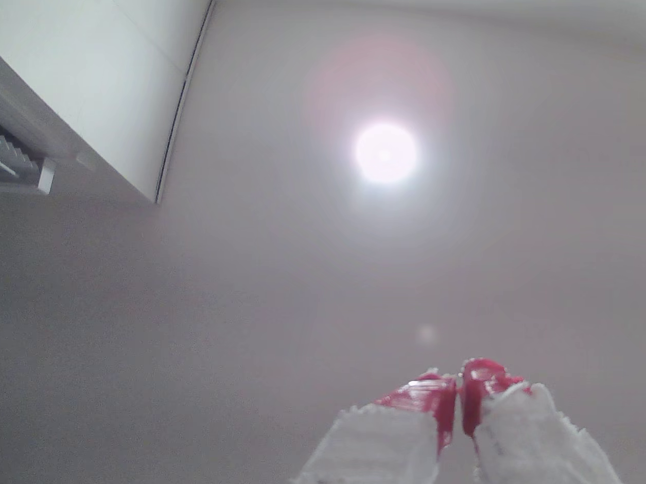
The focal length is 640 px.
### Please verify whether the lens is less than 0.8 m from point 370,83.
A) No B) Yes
A)

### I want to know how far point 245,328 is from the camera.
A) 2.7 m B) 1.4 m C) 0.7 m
B)

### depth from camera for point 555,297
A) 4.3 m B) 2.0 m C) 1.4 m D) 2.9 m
C)

